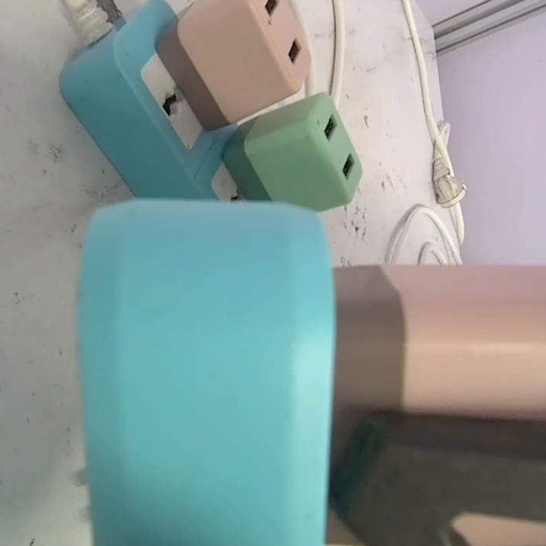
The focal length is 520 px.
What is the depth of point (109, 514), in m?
0.07
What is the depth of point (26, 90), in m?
0.19
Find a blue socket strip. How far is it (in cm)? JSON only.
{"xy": [209, 401], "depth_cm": 6.2}
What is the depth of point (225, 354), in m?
0.06
